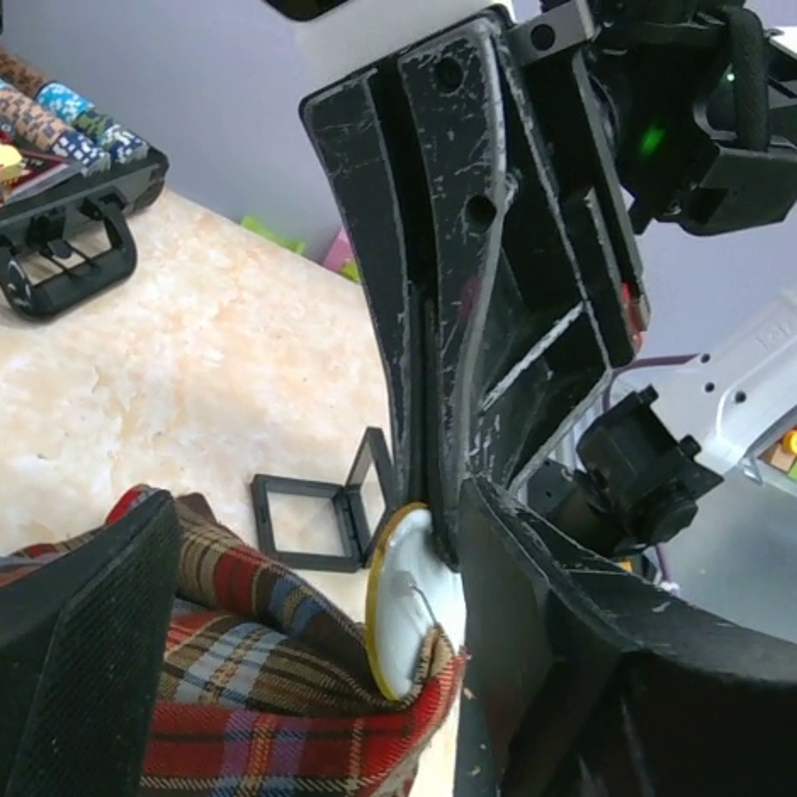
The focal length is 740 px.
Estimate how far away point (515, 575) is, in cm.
11.0
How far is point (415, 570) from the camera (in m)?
0.158
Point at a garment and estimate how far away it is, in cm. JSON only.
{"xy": [281, 738], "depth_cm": 15.4}
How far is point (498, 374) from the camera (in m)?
0.183
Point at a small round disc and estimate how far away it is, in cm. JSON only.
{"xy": [417, 587], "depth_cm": 15.7}
